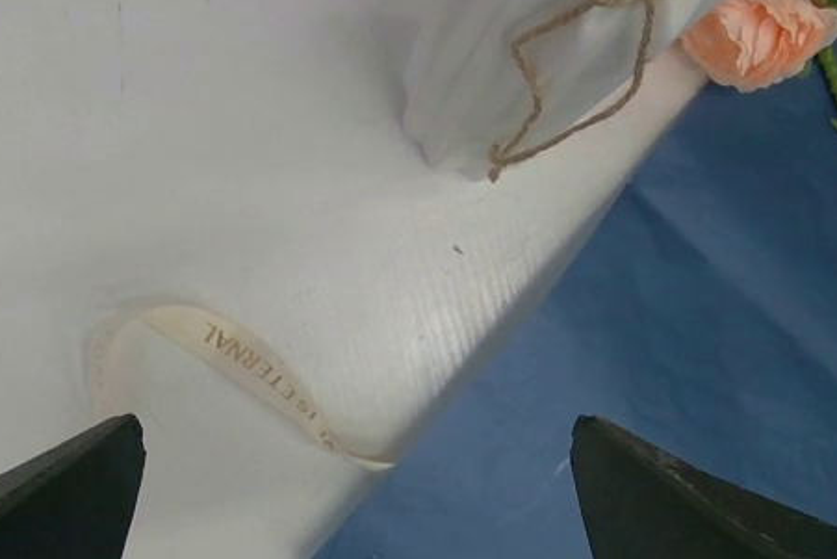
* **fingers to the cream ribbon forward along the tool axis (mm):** 162
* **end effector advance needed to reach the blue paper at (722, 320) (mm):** 179
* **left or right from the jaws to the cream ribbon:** left
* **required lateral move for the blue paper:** right
